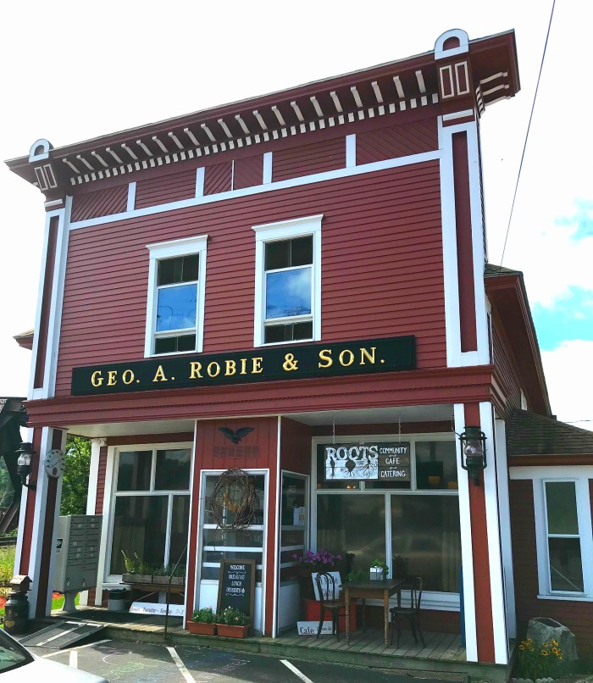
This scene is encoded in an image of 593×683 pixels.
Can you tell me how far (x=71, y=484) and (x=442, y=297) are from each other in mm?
18654

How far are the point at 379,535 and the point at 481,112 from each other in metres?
6.98

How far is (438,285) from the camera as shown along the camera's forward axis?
9.46 m

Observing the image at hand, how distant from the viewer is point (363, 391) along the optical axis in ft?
31.4

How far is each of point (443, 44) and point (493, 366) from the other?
182 inches

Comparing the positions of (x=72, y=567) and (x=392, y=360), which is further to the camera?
(x=72, y=567)

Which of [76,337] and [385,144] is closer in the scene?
[385,144]

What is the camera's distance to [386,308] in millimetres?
9750

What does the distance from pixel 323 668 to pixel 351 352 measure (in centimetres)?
422

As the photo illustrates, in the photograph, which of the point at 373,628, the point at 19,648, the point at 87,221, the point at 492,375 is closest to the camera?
the point at 19,648

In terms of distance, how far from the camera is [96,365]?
465 inches

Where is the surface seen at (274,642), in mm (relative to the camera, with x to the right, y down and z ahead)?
(-298, 4153, 9250)

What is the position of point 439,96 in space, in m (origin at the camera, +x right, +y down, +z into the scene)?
(2.09, -3.59, 9.82)

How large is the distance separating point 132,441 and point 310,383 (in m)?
5.14

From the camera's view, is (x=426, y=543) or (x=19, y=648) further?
(x=426, y=543)

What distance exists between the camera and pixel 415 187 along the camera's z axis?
997cm

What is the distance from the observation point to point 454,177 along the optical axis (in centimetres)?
966

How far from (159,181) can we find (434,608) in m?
8.62

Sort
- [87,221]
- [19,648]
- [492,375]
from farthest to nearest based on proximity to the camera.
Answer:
1. [87,221]
2. [492,375]
3. [19,648]

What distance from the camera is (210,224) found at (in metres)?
11.5

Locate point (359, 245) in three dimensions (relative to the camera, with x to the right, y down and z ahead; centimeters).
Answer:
(96, -146, 1018)

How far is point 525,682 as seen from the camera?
8.10 metres

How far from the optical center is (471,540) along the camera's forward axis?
8430 mm
